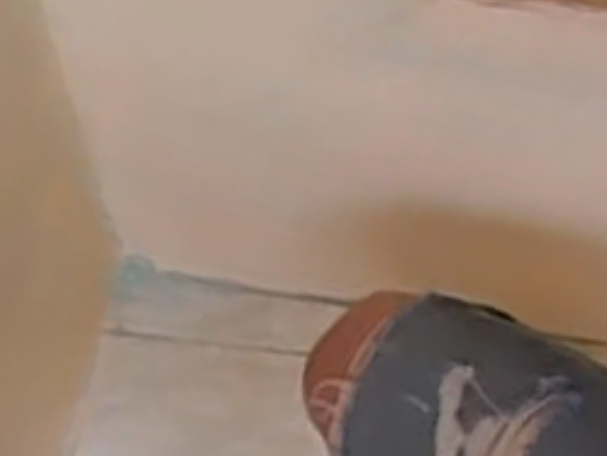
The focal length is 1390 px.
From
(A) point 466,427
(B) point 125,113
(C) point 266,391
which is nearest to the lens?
(A) point 466,427

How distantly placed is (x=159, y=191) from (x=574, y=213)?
0.930ft

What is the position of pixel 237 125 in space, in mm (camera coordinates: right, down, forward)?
(-42, -67, 921)

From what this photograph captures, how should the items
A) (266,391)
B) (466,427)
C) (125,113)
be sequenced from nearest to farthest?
(466,427) < (125,113) < (266,391)

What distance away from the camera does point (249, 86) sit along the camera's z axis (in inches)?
35.12

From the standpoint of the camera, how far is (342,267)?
100.6cm

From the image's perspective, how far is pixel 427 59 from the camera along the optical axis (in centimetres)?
85.3

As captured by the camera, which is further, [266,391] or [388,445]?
[266,391]

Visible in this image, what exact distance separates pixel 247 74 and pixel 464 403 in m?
0.284

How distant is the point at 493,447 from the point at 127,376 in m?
0.418

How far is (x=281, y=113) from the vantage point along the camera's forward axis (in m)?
0.908

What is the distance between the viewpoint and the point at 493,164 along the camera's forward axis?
35.93 inches

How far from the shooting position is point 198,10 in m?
0.848

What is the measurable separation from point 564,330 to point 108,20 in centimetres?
39.8

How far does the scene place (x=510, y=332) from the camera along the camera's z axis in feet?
2.480

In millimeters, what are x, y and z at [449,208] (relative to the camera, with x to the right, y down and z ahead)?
(100, -13, 949)

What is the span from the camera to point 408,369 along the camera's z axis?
0.730m

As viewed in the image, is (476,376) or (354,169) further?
(354,169)

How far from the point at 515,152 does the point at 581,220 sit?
0.075 metres

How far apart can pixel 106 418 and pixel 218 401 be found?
3.12 inches

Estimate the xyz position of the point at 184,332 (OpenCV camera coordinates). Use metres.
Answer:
(-0.088, 0.078, 1.060)

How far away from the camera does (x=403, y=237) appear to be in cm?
97.6

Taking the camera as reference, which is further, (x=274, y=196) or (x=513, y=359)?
(x=274, y=196)
